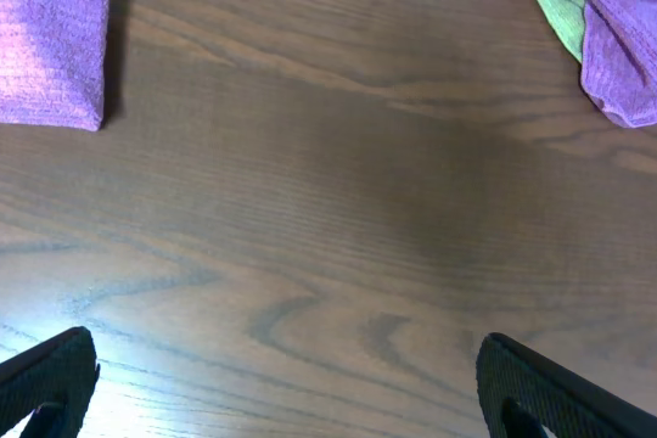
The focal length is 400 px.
Determine the vertical component, in the gripper camera image, of the cloth at pixel column 0, row 60's offset from the gripper's pointing line. Give it in cm. Tell me briefly. The cloth at pixel column 0, row 60 is 5.6 cm up.
What's the forward offset of the cloth at pixel column 0, row 60 from the fingertips along the tool axis? Give it in cm. Tell me briefly. 24.5 cm more.
How far must the arm move sideways so the gripper is aligned with the cloth at pixel column 0, row 60? Give it in cm. Tell me briefly. It's 21.5 cm left.
